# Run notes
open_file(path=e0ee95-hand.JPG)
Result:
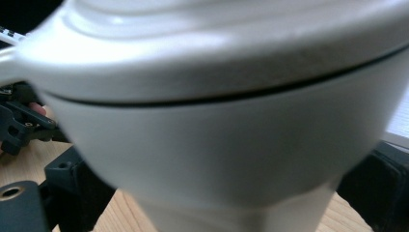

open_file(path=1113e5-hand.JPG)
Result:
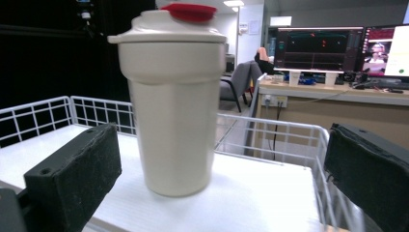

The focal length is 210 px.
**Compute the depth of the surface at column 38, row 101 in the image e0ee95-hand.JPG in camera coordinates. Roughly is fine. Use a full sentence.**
From where the picture was taken, the surface at column 38, row 101 in the image e0ee95-hand.JPG is about 25 cm away.

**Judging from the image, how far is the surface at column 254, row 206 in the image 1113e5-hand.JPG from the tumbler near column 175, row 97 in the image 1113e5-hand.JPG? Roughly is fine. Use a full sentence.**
The surface at column 254, row 206 in the image 1113e5-hand.JPG and the tumbler near column 175, row 97 in the image 1113e5-hand.JPG are 12 cm apart.

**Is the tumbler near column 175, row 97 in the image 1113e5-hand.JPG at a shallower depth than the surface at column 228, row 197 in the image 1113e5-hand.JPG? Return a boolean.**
true

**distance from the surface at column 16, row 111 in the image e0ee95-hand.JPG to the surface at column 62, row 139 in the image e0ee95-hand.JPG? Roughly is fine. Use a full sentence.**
The distance separating the surface at column 16, row 111 in the image e0ee95-hand.JPG and the surface at column 62, row 139 in the image e0ee95-hand.JPG is roughly 4 cm.

